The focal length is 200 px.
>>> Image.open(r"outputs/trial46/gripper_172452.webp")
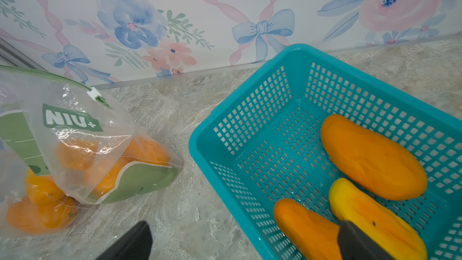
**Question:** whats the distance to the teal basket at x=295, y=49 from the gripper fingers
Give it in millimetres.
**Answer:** The gap from the gripper tips to the teal basket at x=295, y=49 is around 324 mm.

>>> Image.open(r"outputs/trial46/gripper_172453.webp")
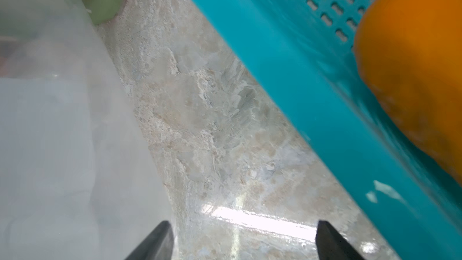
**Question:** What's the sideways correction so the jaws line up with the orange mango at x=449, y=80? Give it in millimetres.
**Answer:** The arm's lateral step to align the jaws with the orange mango at x=449, y=80 is 68 mm to the right.

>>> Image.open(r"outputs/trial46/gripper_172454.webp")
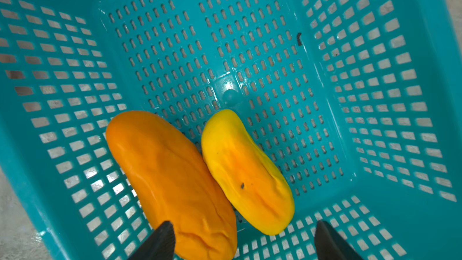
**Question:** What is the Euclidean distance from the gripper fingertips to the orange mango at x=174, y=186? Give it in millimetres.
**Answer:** Distance from the fingertips to the orange mango at x=174, y=186: 85 mm.

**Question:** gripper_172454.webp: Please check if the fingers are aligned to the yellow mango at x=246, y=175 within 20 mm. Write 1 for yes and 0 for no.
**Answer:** 0

